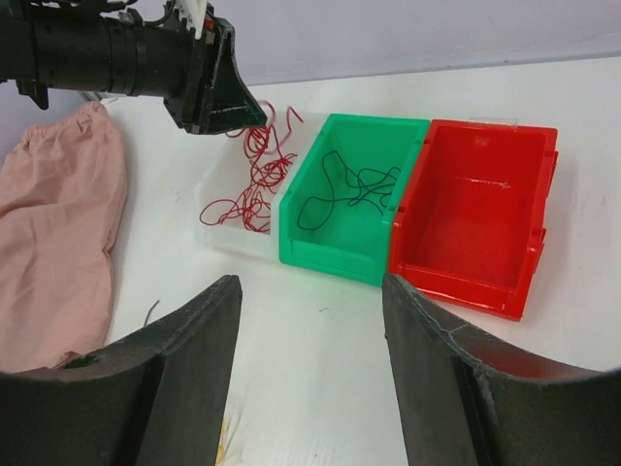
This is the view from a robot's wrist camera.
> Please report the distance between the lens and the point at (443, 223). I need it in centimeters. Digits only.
45.4
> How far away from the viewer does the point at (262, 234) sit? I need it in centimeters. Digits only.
46.2
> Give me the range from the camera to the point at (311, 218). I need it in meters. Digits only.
0.470
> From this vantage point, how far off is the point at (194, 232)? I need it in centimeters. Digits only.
56.2
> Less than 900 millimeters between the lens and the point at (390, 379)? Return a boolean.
true
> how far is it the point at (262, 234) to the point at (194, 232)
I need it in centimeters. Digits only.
14.2
